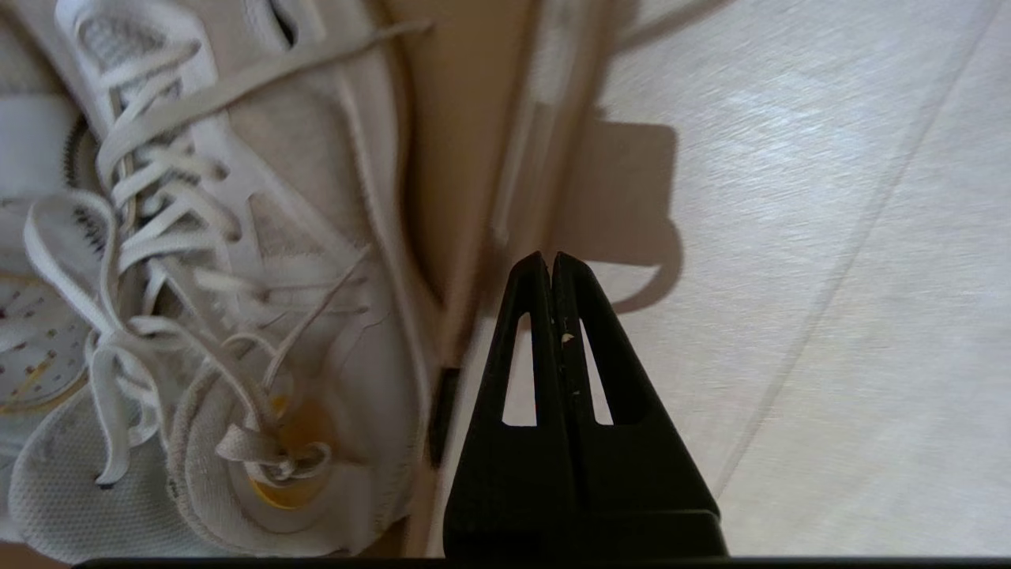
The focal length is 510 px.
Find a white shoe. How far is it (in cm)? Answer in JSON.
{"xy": [250, 156], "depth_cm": 15.7}
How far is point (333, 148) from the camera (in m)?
0.158
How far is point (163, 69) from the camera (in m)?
0.158
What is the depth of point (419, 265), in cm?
17.6
